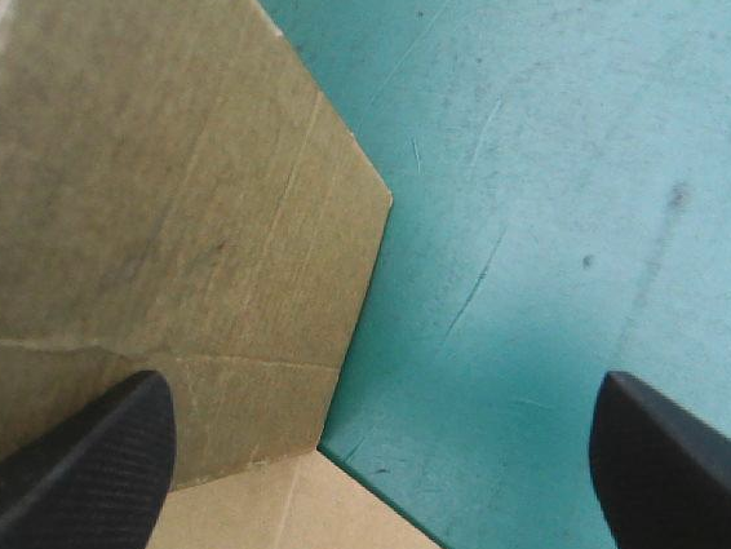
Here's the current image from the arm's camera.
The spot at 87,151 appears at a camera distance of 9.3 centimetres.
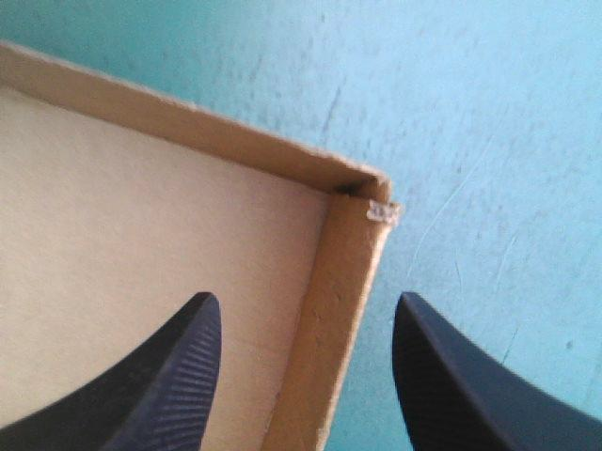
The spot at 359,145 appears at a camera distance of 26.3 centimetres.
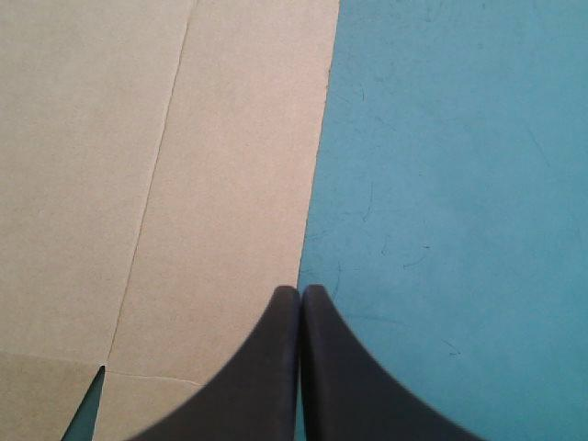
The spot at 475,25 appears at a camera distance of 32.1 centimetres.
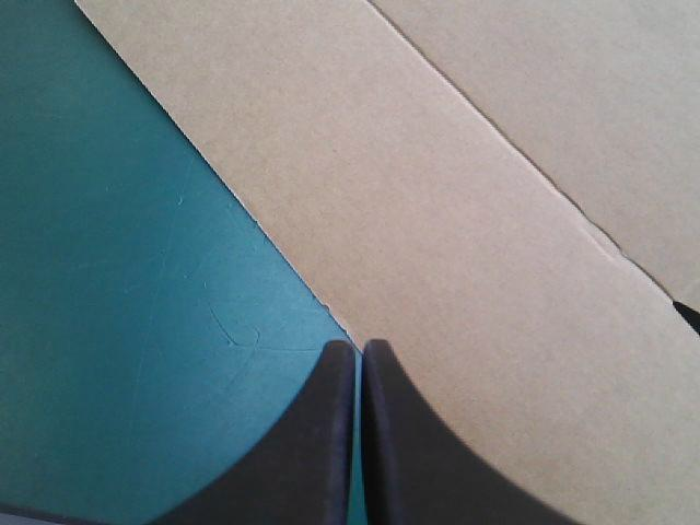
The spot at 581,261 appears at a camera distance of 22.1 centimetres.
